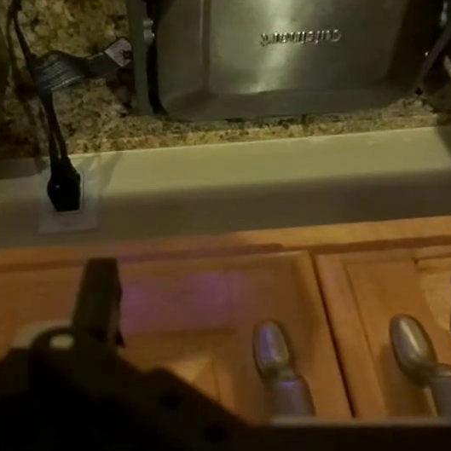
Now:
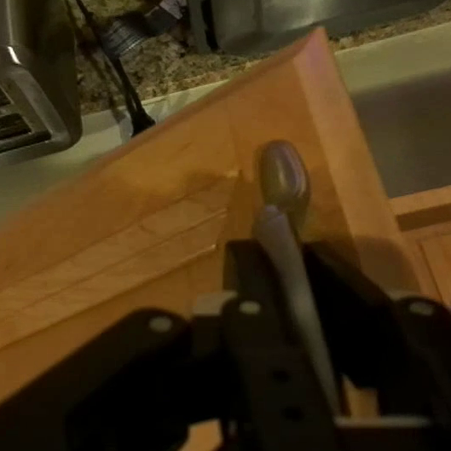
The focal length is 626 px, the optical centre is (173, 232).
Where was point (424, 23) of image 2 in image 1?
[376, 128]
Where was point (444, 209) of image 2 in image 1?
[381, 239]
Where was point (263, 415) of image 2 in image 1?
on the gripper
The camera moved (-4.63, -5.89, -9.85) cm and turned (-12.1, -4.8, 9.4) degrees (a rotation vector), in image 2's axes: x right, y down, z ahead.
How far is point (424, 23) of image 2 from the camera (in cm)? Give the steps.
Same point in image 1: (376, 128)
Lens distortion: small
With the camera's turn undone = (376, 128) rotated by (12.1, 4.8, -9.4) degrees = (418, -61)
Disparity in y = -61 - 23 = -84 px
Pixels from centre = -61 - 232 = -293 px
Depth = (focal length * move down - pixels from centre * move ahead) / disparity = (626 * (-5.89) - (-293) * (-9.85)) / (-84) = (-3687.14 - 2886.05) / (-84) = -6573.19 / (-84) = 78.3 cm
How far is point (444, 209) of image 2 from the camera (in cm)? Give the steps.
Same point in image 1: (381, 239)
Lens distortion: small
With the camera's turn undone = (381, 239) rotated by (12.1, 4.8, -9.4) degrees = (434, 63)
Disparity in y = 63 - 209 = -146 px
Pixels from centre = 63 - 232 = -169 px
Depth = (focal length * move down - pixels from centre * move ahead) / disparity = (626 * (-5.89) - (-169) * (-9.85)) / (-146) = (-3687.14 - 1664.65) / (-146) = -5351.79 / (-146) = 36.7 cm
